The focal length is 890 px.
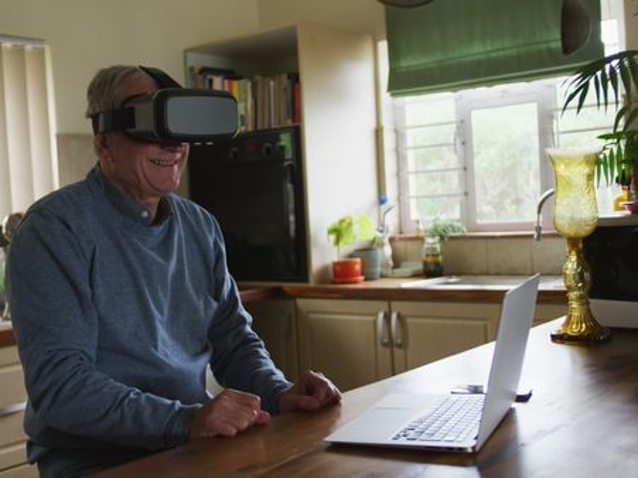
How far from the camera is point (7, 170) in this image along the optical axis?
11.8 ft

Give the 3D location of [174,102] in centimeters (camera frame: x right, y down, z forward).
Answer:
(-24, -23, 148)

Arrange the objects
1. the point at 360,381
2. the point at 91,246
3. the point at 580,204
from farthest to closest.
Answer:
1. the point at 360,381
2. the point at 580,204
3. the point at 91,246

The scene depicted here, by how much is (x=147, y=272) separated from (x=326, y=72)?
8.01ft

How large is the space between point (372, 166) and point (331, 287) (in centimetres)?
82

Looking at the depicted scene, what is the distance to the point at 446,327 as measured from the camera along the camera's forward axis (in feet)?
11.2

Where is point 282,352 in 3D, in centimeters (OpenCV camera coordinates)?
(-16, 50, 391)

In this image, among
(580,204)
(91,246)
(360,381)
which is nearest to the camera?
(91,246)

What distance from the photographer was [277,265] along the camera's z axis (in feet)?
13.0

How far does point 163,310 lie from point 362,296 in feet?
6.32

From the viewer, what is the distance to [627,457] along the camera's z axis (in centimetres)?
116

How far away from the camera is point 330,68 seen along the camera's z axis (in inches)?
159

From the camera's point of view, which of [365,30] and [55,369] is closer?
[55,369]

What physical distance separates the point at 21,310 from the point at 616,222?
147 centimetres

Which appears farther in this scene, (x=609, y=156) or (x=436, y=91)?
(x=436, y=91)

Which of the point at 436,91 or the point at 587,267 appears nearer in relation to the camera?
the point at 587,267

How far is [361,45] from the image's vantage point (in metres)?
4.23

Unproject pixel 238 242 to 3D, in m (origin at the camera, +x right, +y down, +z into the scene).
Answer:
(-0.38, 0.02, 4.15)

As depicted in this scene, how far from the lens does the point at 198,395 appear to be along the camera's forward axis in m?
1.79

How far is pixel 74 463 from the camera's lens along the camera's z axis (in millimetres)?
1636

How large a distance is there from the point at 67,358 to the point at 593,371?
38.8 inches

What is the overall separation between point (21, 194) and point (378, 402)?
2582 mm

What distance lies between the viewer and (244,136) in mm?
4060
